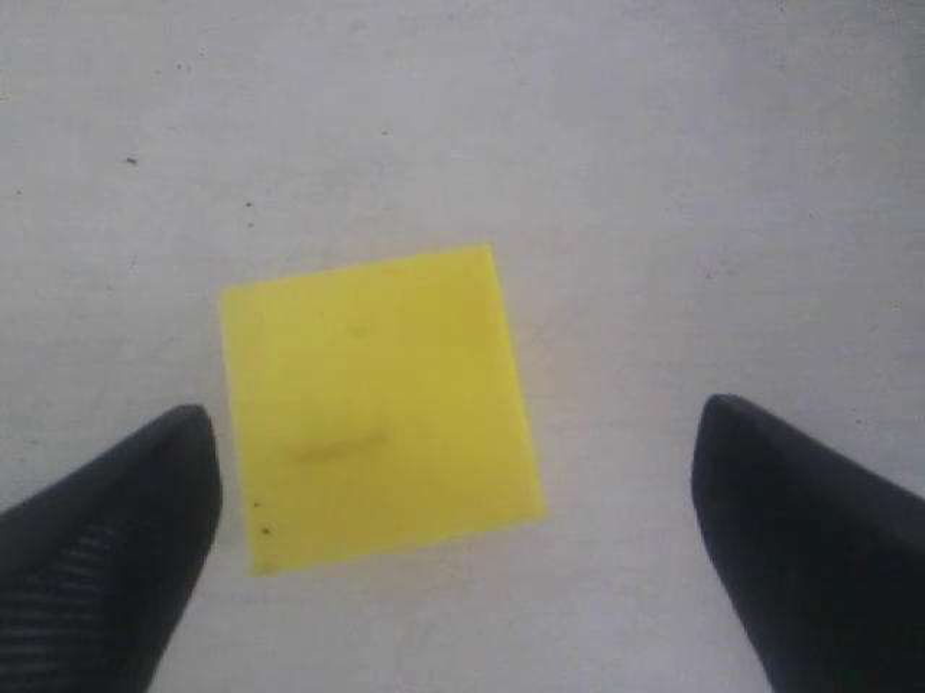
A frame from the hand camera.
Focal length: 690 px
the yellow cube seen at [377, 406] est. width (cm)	6.2
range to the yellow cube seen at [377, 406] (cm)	15.2
